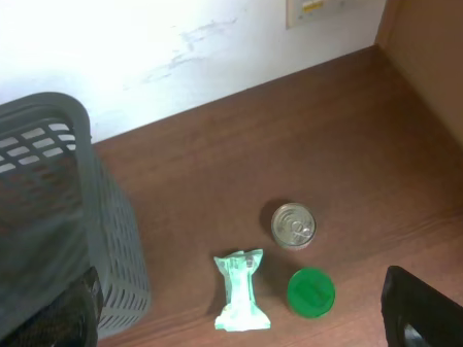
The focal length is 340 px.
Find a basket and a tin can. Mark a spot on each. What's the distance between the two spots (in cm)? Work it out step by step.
Basket: pixel (25, 214), depth ≈ 57.9 cm
Tin can: pixel (293, 221), depth ≈ 56.2 cm
Difference across the image ≈ 46.5 cm
Depth difference = 57.9 − 56.2 = 1.7 cm
Total distance = √(difference across the image² + depth difference²) = √(46.5² + 1.7²) = 46.5 cm
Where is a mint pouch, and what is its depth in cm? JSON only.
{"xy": [242, 317], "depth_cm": 49.8}
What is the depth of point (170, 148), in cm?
69.3
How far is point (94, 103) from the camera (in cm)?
63.1
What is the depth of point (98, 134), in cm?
70.3
